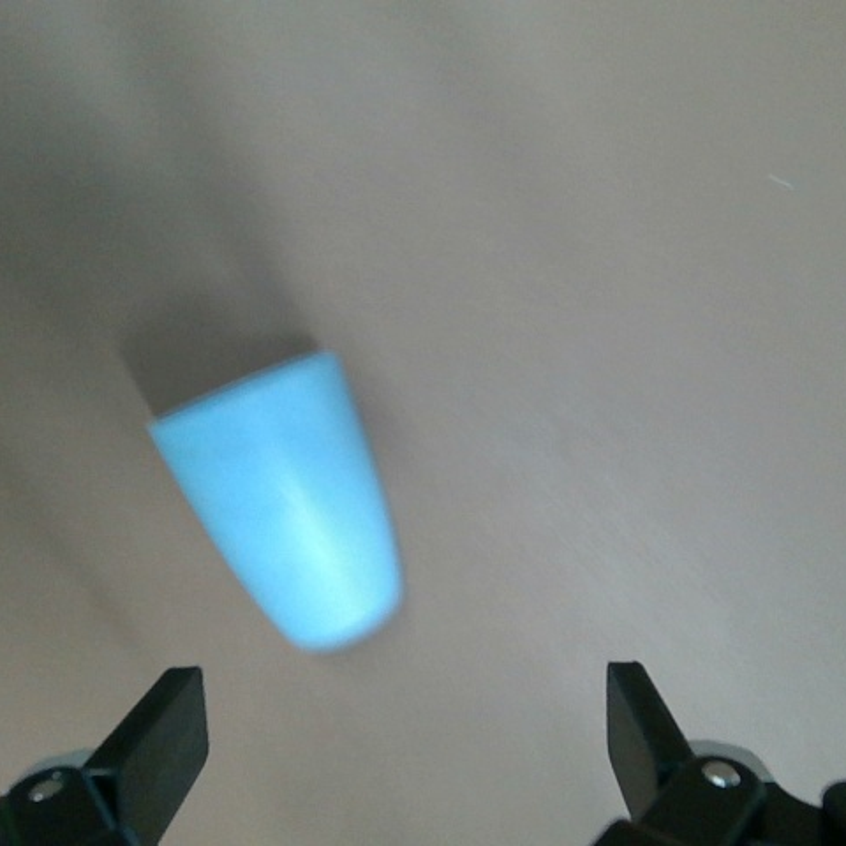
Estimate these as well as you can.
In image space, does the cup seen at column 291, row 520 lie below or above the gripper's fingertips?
Above.
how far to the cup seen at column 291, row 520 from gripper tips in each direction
Left 47 millimeters; up 15 millimeters; forward 89 millimeters.
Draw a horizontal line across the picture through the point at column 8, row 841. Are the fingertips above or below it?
Above.
